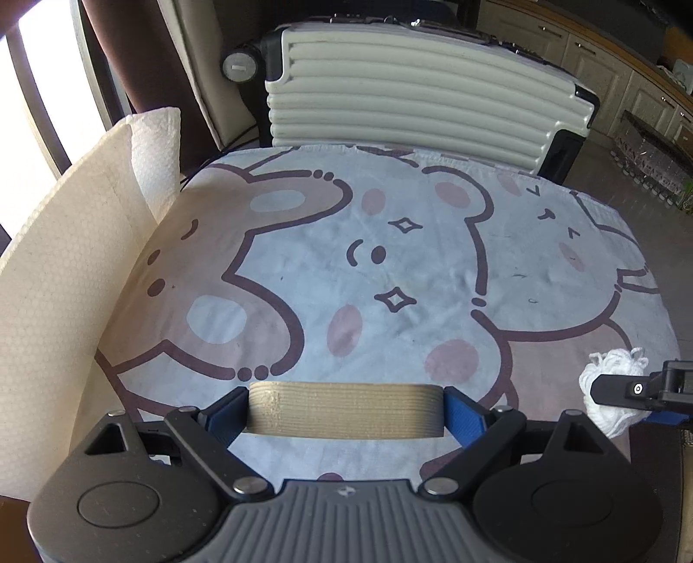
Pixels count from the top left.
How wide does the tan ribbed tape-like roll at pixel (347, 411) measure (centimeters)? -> 2.1 centimeters
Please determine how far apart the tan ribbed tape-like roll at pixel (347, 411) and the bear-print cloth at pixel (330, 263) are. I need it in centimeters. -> 21.2 centimeters
